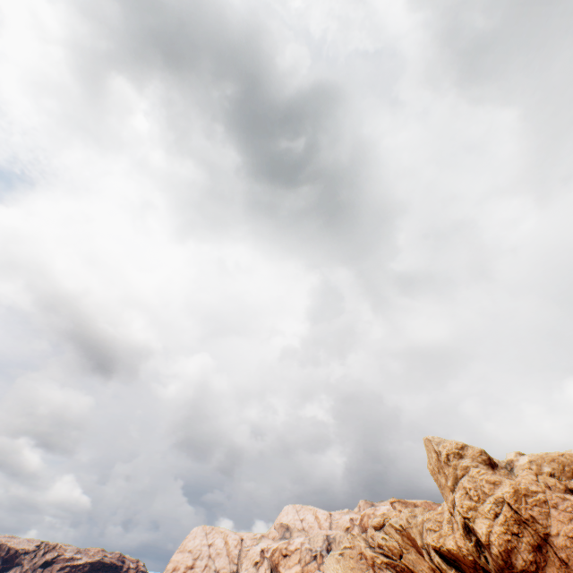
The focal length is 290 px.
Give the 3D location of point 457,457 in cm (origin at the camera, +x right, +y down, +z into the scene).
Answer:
(3497, 3497, 5844)

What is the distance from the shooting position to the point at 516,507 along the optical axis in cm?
4391

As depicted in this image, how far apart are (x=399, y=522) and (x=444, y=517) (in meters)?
14.3

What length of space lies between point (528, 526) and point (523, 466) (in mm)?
16703

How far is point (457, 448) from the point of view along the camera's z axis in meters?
59.6

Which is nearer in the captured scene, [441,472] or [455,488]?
[455,488]

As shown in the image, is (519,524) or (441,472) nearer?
(519,524)

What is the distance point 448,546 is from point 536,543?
25852 mm

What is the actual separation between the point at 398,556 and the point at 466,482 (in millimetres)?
40373

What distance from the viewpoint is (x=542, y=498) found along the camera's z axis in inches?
1750

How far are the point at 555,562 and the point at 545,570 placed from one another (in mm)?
1761

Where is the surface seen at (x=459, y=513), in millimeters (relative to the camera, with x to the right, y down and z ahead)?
(29667, 38867, 49062)

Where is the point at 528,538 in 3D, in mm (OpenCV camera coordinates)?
(35397, 36837, 41875)

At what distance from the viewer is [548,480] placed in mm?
51969

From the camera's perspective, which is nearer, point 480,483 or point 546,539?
point 546,539

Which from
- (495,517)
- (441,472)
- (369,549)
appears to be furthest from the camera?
(369,549)

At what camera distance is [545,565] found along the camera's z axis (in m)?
40.0

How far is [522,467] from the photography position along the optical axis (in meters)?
55.7

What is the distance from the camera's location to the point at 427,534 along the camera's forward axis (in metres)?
65.6

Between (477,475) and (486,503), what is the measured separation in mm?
4885

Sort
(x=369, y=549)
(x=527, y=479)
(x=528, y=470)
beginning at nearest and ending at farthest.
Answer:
(x=527, y=479), (x=528, y=470), (x=369, y=549)

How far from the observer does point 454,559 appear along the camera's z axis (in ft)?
195

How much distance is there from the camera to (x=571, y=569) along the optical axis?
38.5 meters
